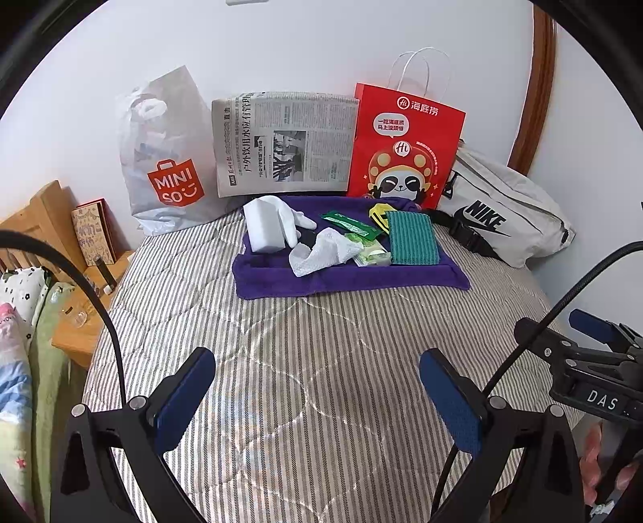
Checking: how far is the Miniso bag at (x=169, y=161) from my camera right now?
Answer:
30.5 cm
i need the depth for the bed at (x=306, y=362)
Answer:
28.4 cm
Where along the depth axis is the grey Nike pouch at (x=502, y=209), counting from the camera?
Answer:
41.3 cm
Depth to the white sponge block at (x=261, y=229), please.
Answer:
35.6 cm
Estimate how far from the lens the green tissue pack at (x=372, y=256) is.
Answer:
36.6 cm
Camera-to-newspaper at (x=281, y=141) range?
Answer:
40.6 cm
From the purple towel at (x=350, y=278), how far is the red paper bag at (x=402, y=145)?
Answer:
30.5 cm
